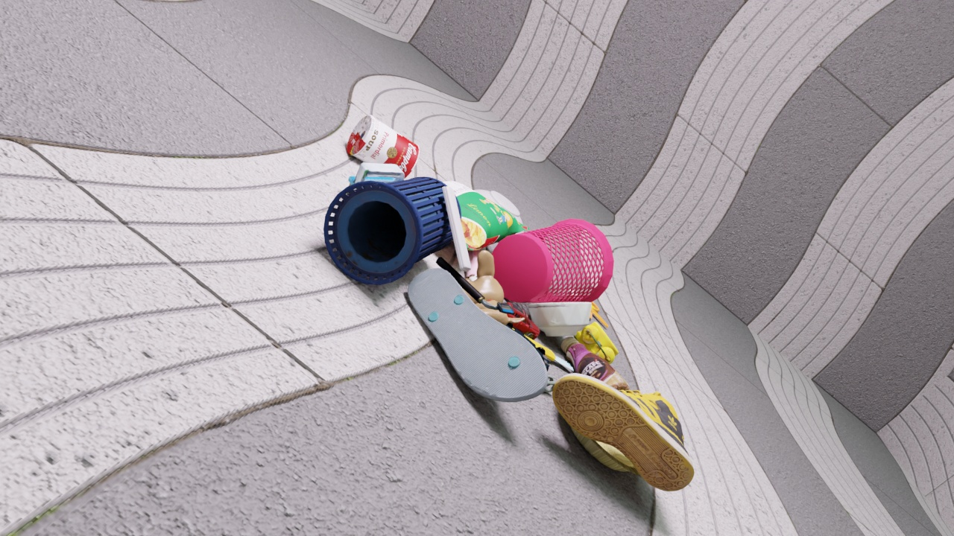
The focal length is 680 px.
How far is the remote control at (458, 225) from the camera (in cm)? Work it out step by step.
Edges: (447, 186), (467, 275)
Real size parallel to the image plane ≈ 13.8 cm
Size in the image = √((467 - 447)² + (275 - 186)²) = 91 px
Distance = focal length · real size / size in the image = 680 · 13.8 / 91 = 103.1 cm
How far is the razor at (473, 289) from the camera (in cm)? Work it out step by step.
Edges: (436, 261), (512, 315)
Real size parallel to the image plane ≈ 13.7 cm
Size in the image = √((512 - 436)² + (315 - 261)²) = 93 px
Distance = focal length · real size / size in the image = 680 · 13.7 / 93 = 100.2 cm
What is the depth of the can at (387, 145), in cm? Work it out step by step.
Edges: (351, 131), (416, 161)
Real size parallel to the image plane ≈ 14.1 cm
Size in the image = √((416 - 351)² + (161 - 131)²) = 72 px
Distance = focal length · real size / size in the image = 680 · 14.1 / 72 = 133.2 cm
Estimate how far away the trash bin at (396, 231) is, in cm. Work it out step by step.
Edges: (323, 231), (450, 231)
Real size parallel to the image plane ≈ 19.1 cm
Size in the image = 450 - 323 = 127 px
Distance = focal length · real size / size in the image = 680 · 19.1 / 127 = 102.3 cm
